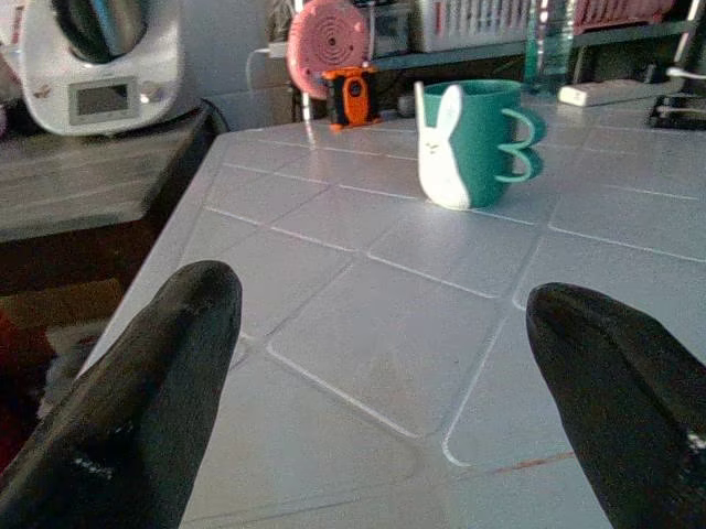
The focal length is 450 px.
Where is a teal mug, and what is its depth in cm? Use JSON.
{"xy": [467, 118], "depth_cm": 31.3}
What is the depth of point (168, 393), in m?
0.064
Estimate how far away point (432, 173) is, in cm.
35.1
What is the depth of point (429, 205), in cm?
37.9
